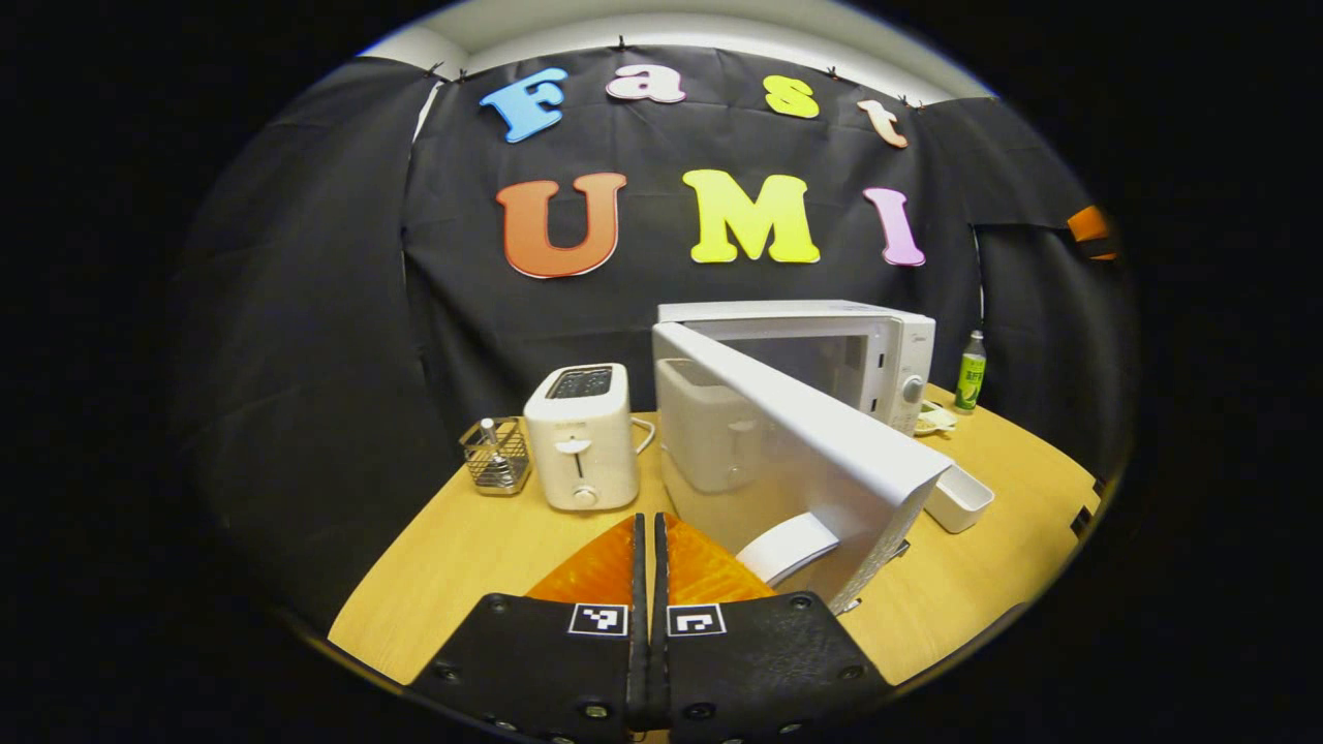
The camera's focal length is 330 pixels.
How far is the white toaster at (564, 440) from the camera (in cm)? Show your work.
Physical size ~ 11.7 cm
Edges: (528, 445), (631, 433)
Apparent size = sqrt((631 - 528)**2 + (445 - 433)**2) = 104 px
Distance = focal length * physical size / apparent size = 330 * 11.7 / 104 = 37.1 cm
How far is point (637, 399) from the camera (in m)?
0.771
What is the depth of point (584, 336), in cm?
72.6
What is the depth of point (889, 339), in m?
0.385
